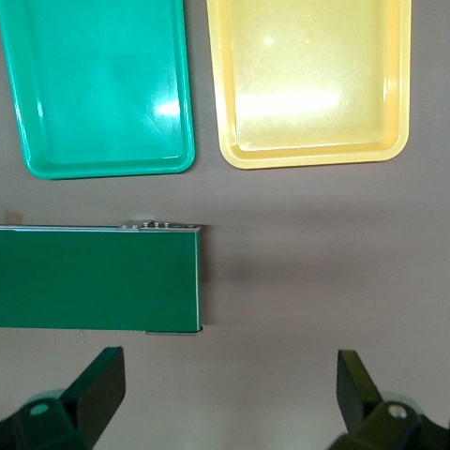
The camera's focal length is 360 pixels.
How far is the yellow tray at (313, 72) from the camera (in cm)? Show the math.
Physical size ≈ 26.7 cm
Edge pixels: (215, 84), (409, 84)
Size in the image = 409 - 215 = 194 px
Depth = focal length × physical size / size in the image = 360 × 26.7 / 194 = 49.5 cm
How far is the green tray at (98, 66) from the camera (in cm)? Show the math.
Physical size ≈ 25.2 cm
Edge pixels: (12, 90), (188, 81)
Size in the image = √((188 - 12)² + (90 - 81)²) = 176 px
Depth = focal length × physical size / size in the image = 360 × 25.2 / 176 = 51.5 cm
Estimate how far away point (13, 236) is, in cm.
50.2
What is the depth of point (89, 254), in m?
0.504
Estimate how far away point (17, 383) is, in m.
0.628
